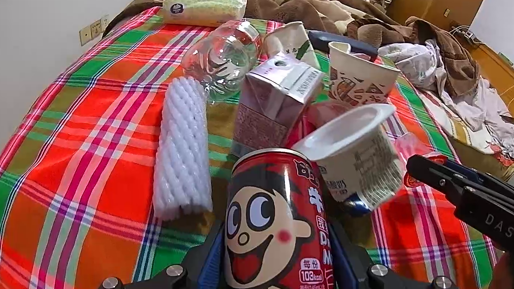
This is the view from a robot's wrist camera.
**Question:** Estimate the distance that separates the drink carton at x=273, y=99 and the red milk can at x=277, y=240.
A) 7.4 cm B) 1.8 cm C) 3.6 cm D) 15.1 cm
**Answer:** A

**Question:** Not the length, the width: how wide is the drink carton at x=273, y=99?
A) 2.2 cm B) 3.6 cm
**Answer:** B

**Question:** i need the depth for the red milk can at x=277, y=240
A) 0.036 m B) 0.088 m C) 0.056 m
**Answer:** B

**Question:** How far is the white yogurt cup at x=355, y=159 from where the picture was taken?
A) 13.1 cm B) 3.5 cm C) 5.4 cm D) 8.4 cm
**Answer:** A

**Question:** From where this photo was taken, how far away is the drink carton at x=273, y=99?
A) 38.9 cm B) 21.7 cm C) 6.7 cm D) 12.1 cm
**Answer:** D

